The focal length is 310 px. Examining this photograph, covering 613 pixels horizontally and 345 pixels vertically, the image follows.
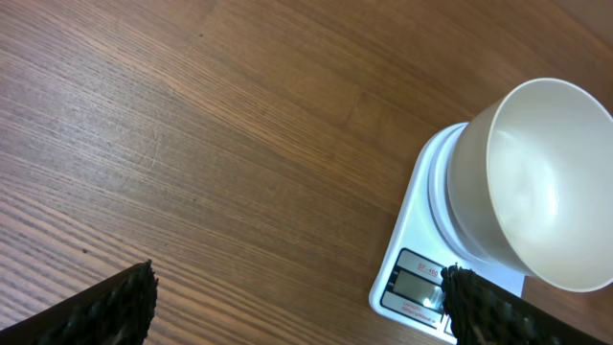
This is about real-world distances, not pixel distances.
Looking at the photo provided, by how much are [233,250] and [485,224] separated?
7.73 inches

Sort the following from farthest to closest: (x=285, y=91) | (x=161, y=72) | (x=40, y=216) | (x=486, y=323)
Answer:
(x=285, y=91), (x=161, y=72), (x=40, y=216), (x=486, y=323)

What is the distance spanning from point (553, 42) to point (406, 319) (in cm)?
42.4

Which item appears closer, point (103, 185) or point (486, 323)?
point (486, 323)

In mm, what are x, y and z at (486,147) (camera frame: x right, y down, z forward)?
(129, -19, 223)

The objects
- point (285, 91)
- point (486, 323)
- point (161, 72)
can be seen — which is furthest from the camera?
point (285, 91)

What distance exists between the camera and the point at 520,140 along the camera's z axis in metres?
0.30

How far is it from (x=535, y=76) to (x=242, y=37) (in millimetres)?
376

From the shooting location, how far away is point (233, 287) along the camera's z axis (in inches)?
9.99

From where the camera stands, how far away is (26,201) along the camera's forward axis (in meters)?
0.22

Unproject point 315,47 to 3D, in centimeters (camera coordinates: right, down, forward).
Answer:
(0.8, -12.7, 31.2)

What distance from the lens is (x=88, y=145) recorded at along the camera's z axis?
23.9 cm

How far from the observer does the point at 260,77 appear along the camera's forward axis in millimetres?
290

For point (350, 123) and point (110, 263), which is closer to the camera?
point (110, 263)

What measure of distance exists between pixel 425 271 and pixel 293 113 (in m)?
0.19

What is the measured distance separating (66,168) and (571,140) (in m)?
0.44

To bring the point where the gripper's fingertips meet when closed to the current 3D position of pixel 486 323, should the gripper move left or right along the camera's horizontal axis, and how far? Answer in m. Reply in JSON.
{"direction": "right", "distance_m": 0.047}

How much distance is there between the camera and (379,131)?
318 mm

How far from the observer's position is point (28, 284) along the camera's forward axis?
0.706ft

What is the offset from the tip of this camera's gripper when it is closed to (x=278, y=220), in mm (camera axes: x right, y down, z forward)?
(-24, 8, 178)

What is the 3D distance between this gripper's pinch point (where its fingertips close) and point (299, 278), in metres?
0.18

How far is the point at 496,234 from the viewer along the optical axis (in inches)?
8.61

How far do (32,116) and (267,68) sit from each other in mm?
189

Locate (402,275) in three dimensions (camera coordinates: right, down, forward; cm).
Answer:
(8.5, 9.1, 27.7)

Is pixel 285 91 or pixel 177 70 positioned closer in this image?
pixel 177 70

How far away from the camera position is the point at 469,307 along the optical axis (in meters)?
0.09

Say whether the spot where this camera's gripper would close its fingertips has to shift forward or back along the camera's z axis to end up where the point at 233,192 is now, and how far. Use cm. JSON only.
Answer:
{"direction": "forward", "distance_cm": 17.1}
